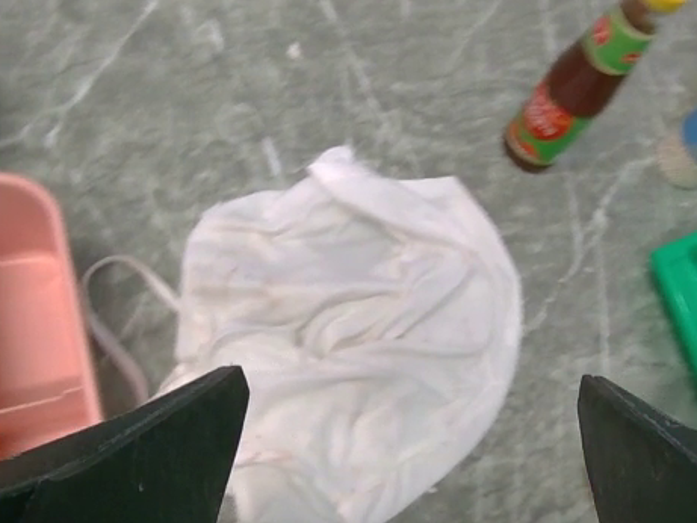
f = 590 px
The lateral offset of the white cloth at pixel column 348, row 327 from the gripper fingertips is 55 mm to the left.
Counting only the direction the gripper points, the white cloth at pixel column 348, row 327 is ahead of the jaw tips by 167 mm.
